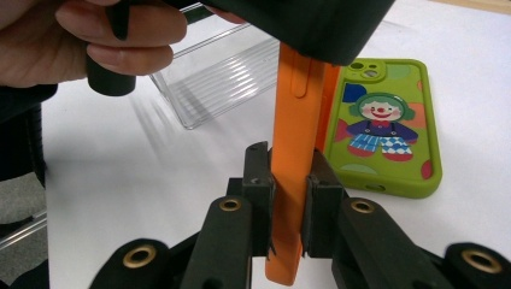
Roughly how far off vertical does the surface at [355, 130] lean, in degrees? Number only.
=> 89
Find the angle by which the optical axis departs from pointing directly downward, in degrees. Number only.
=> 44
